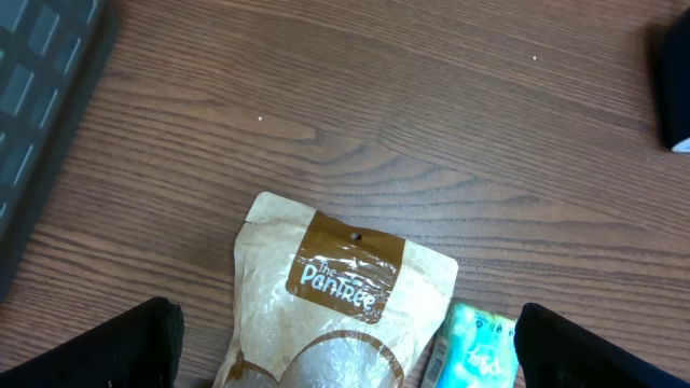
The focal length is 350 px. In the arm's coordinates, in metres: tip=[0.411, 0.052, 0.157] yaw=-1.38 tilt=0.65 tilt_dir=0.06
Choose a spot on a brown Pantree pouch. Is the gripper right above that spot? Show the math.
Brown Pantree pouch: pixel (343, 289)
Going straight down, the gripper lands at: (323, 284)
Gap right in the image ≈ 0.014 m
Gap up in the image ≈ -0.004 m
Image right, in the arm's axes = (cos(yaw), sin(yaw)) = (cos(-1.38), sin(-1.38)) = (0.190, -0.982)
Image up, in the arm's axes = (-sin(yaw), cos(yaw)) = (0.982, 0.190)
Move = gap right × image right + gap up × image up = 0.014 × (0.190, -0.982) + (-0.004) × (0.982, 0.190) = (-0.001, -0.015) m
Goal = tip + move = (0.411, 0.052) + (-0.001, -0.015) = (0.410, 0.037) m
Length of the move = √((-0.001)² + (-0.015)²) = 0.015 m
Lined up (within 0.02 m)? 0.015 < 0.02, so yes
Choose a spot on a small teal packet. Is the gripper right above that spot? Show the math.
Small teal packet: pixel (472, 362)
Going straight down, the gripper lands at: (323, 284)
Gap right in the image ≈ 0.100 m
Gap up in the image ≈ -0.050 m
Image right, in the arm's axes = (cos(yaw), sin(yaw)) = (cos(-1.38), sin(-1.38)) = (0.190, -0.982)
Image up, in the arm's axes = (-sin(yaw), cos(yaw)) = (0.982, 0.190)
Move = gap right × image right + gap up × image up = 0.100 × (0.190, -0.982) + (-0.050) × (0.982, 0.190) = (-0.030, -0.108) m
Goal = tip + move = (0.411, 0.052) + (-0.030, -0.108) = (0.381, -0.056) m
Length of the move = √((-0.030)² + (-0.108)²) = 0.112 m
Lined up (within 0.02 m)? 0.112 ≥ 0.02, so no
